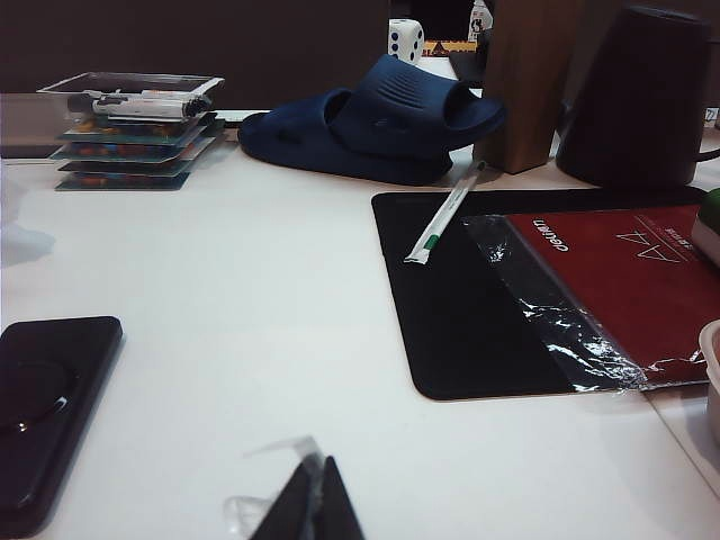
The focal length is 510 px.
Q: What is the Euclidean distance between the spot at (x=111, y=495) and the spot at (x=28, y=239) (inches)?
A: 11.9 inches
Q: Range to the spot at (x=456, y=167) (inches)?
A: I'd say 24.2 inches.
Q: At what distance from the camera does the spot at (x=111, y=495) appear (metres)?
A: 0.243 metres, roughly.
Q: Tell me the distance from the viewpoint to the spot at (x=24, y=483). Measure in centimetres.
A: I'd estimate 22.9 centimetres.
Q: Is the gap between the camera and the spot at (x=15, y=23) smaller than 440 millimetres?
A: No
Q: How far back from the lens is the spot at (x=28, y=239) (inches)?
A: About 17.7 inches.
